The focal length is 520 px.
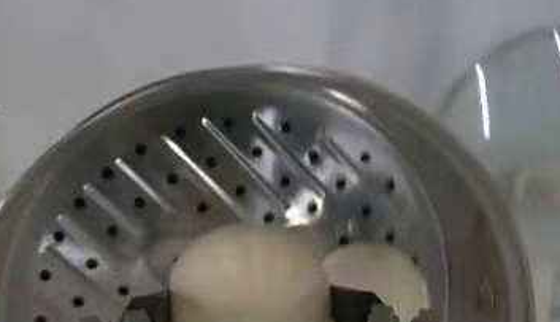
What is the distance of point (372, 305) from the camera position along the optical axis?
21.4cm

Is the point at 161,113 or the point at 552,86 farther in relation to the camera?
the point at 552,86

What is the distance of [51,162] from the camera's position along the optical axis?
21.6 centimetres

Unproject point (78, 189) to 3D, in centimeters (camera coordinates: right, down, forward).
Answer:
(-11.3, 1.6, 28.4)

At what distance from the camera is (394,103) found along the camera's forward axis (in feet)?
0.814

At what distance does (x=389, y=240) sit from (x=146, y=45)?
0.801 feet

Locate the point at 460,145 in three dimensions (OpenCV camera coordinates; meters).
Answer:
(0.088, -0.007, 0.265)

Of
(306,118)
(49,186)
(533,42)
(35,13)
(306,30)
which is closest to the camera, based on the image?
(49,186)

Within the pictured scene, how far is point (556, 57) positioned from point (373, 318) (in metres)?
0.427

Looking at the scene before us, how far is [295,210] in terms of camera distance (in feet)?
1.060

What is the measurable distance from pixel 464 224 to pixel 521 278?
43 mm

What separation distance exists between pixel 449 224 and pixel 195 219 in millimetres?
155

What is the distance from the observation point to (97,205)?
0.946ft

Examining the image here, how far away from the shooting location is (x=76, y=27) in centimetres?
40.8

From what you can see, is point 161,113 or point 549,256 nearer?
point 161,113

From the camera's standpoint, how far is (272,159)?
31.3 centimetres

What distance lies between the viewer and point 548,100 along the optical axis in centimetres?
52.4

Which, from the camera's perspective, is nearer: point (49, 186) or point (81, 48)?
point (49, 186)

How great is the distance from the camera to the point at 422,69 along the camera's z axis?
1.597 feet

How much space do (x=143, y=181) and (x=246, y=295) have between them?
10.5cm

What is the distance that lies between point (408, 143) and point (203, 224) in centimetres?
12.6

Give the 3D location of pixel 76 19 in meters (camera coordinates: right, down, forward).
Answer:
(-0.161, -0.111, 0.407)

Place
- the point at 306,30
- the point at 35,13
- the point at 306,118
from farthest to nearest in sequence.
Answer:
the point at 306,30 → the point at 35,13 → the point at 306,118
